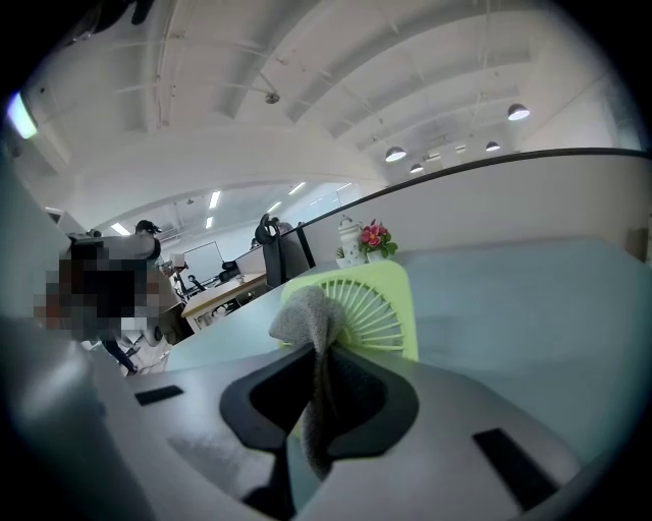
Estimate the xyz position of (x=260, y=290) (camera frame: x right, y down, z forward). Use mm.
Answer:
(-567, 223, 1264)

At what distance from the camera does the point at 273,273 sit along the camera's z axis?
96.5 cm

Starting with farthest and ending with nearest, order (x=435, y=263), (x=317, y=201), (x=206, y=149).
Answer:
(x=317, y=201), (x=206, y=149), (x=435, y=263)

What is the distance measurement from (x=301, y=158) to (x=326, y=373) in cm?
374.9

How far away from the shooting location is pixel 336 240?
755mm

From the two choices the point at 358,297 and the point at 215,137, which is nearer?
the point at 358,297

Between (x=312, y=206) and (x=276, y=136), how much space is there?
2.93 meters

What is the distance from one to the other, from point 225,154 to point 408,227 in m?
2.92

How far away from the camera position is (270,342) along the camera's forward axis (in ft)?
0.92

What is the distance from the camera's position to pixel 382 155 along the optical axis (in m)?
4.61

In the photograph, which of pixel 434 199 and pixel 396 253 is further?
pixel 396 253

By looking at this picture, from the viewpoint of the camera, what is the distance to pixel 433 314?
0.21 m

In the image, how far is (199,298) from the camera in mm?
1241

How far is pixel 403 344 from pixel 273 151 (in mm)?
3470

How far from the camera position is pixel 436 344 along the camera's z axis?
15.6 cm

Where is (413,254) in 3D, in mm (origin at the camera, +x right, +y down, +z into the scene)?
(300, -34, 487)

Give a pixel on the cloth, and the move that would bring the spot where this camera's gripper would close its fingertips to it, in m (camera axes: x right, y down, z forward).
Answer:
[304, 325], offset (-0.009, -0.009, 0.001)

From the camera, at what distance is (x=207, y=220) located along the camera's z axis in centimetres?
405.4
